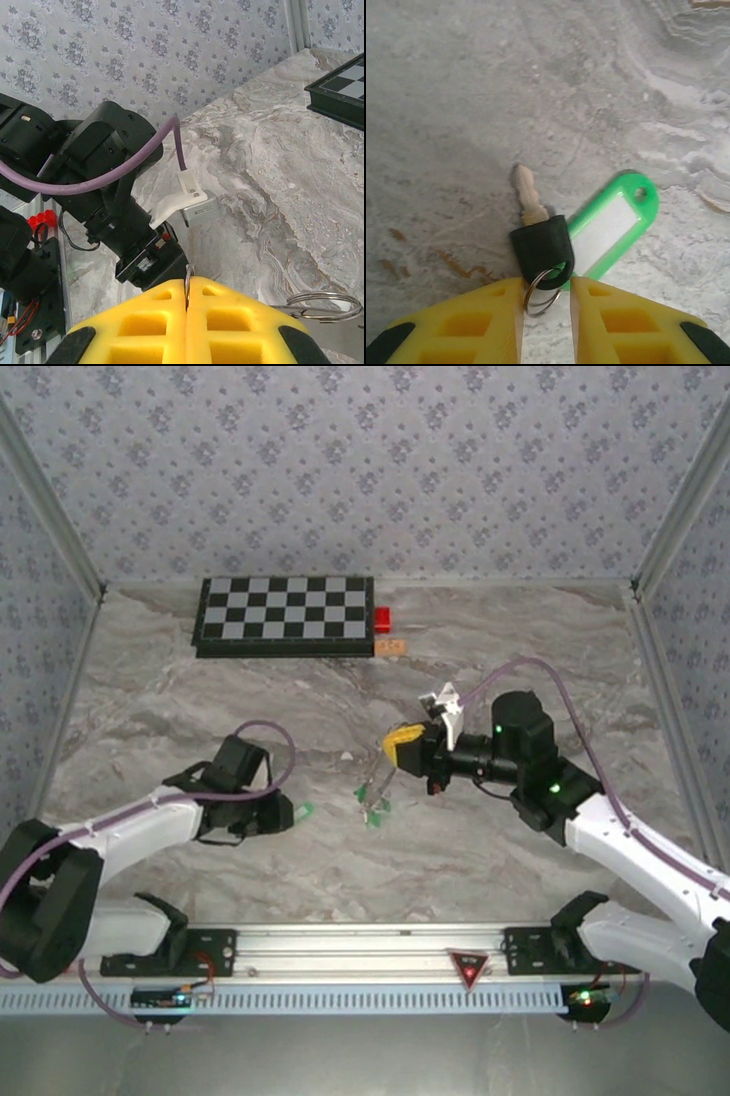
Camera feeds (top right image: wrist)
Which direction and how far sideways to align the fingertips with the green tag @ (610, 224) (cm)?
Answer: Right 2.3 cm.
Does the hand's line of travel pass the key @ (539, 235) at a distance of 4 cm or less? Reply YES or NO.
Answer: YES.
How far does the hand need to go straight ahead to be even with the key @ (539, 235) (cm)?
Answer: 0.6 cm.
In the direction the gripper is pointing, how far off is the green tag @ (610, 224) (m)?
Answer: 0.019 m.
